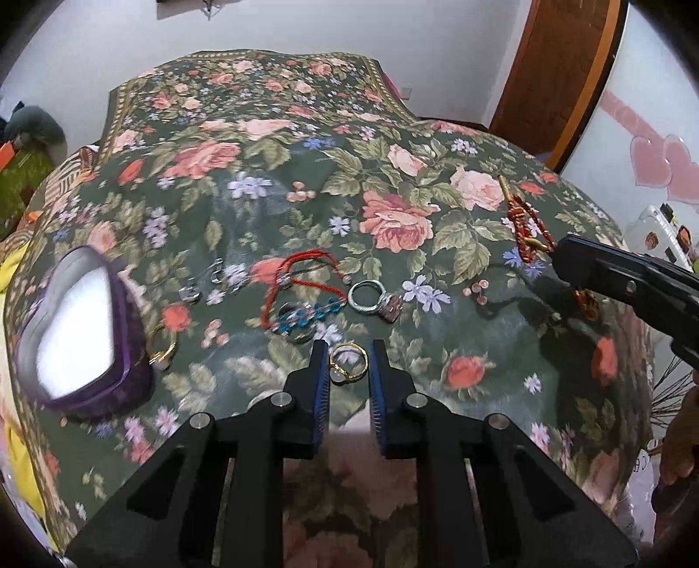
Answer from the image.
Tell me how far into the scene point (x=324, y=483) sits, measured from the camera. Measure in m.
0.091
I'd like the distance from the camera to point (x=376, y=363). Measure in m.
0.099
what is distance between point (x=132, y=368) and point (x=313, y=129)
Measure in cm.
23.1
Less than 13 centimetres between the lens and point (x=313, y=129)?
No
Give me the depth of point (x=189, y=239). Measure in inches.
5.9
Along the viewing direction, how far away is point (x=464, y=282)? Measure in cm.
14.4
